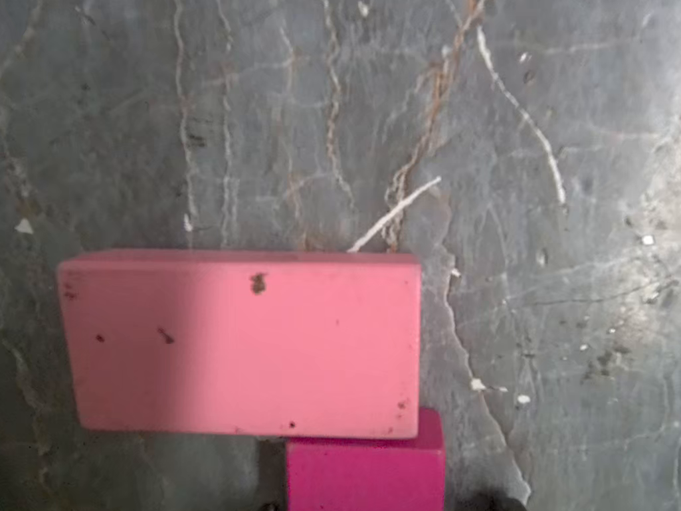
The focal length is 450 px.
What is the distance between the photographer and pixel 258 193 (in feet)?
0.287

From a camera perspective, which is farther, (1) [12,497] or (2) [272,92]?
(1) [12,497]

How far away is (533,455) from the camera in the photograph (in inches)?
3.41

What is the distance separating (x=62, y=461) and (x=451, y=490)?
0.279 feet

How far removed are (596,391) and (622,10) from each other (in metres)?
0.066

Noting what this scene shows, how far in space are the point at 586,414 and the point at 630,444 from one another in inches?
0.45

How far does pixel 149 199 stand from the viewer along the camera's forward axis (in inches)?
3.58

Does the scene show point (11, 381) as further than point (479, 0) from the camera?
Yes

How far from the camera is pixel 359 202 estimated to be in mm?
85

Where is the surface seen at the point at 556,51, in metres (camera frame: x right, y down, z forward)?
(0.038, -0.033, 0.077)

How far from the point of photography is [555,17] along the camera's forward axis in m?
0.076

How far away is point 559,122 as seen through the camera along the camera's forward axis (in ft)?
0.256

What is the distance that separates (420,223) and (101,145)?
62 mm

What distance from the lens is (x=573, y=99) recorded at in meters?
0.077

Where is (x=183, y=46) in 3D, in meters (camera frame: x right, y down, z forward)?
(-0.028, -0.035, 0.086)

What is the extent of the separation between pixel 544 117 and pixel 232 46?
0.057 m

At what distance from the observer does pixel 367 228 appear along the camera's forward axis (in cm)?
8.5

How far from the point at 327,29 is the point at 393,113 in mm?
18

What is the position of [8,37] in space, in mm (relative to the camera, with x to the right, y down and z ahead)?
(-60, -37, 91)

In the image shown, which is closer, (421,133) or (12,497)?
(421,133)

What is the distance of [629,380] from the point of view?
8.2cm
